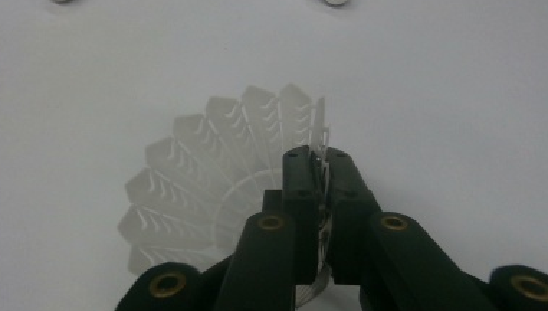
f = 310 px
(1) How far off is pixel <166, 249> from pixel <122, 262>? (Unit: mm) A rough figure will do. Just the number.
Solution: 21
(2) How far off is pixel <527, 130> from pixel <249, 161>? (Unit: mm) A rough figure will do. Just the number.
Solution: 177
(3) How far off is pixel <391, 197> from pixel <88, 101>? (Unit: mm) A rough figure will do. Just the number.
Solution: 192
(4) Distance of pixel <527, 130> from the lens? (Unit: mm) A rough figure will do. Just the number.
Solution: 193
(5) Say the depth of pixel <249, 161>. (Unit: mm) A rough figure will do. Just the number.
Solution: 177
